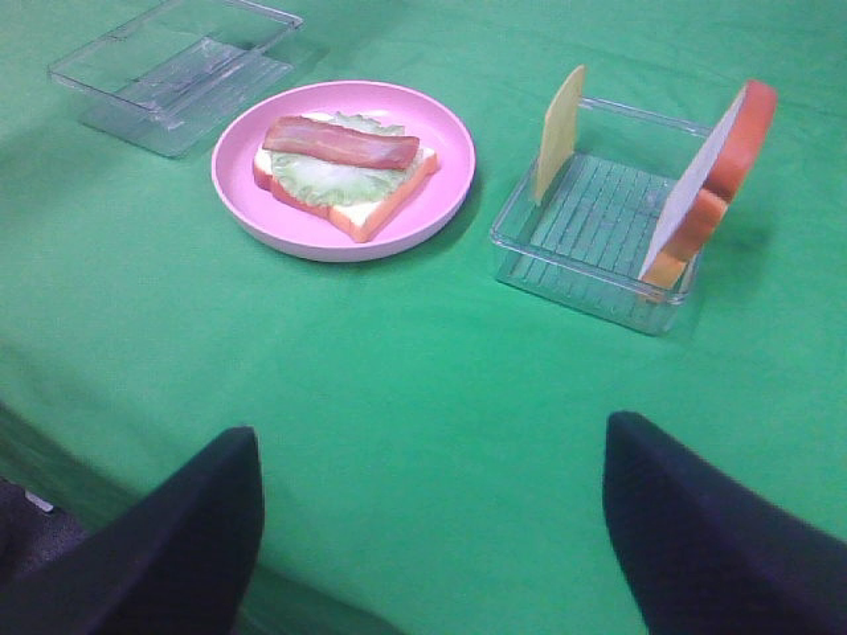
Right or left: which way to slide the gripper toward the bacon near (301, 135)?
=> Left.
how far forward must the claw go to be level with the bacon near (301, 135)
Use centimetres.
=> Roughly 43.8 centimetres ahead of the tips.
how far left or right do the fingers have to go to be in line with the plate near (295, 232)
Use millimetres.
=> Around 88 millimetres to the left.
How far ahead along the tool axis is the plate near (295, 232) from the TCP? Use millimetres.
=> It's 380 millimetres.
